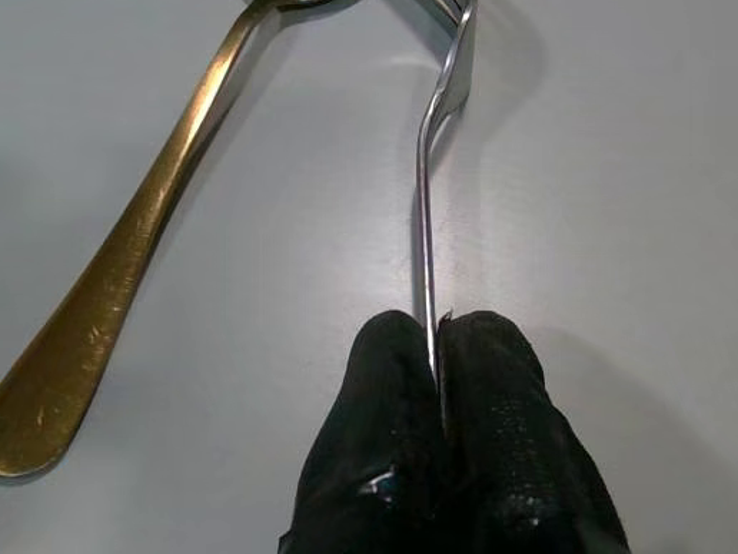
[request] Taking depth into account, what's the distance between point (188,464) and point (60,486)?
[1] 1.2 cm
[2] 2.3 cm
[3] 0.3 cm
[4] 0.6 cm
[reply] 2
[request] how far away is point (326,465) from the camera in this shot
[1] 0.7 cm
[2] 3.1 cm
[3] 6.4 cm
[4] 1.5 cm
[reply] 3
[request] Compute the depth of point (259,358) in camera coordinates.
[1] 2.4 cm
[2] 11.4 cm
[3] 5.2 cm
[4] 24.8 cm
[reply] 2
[request] Estimate depth: point (697,377).
[1] 5.9 cm
[2] 10.8 cm
[reply] 2
[request] Point (292,294) — depth?
[1] 12.0 cm
[2] 1.1 cm
[3] 5.5 cm
[4] 2.5 cm
[reply] 1
[request] Measure how far point (326,465) and point (292,294) are from each other.
[1] 12.9 cm
[2] 5.9 cm
[reply] 2
[request] Let me know the depth of point (548,242).
[1] 55.5 cm
[2] 26.1 cm
[3] 12.3 cm
[reply] 3
[request] Distance of point (188,464) from the lens?
[1] 4.9 cm
[2] 22.7 cm
[3] 48.5 cm
[4] 10.6 cm
[reply] 4
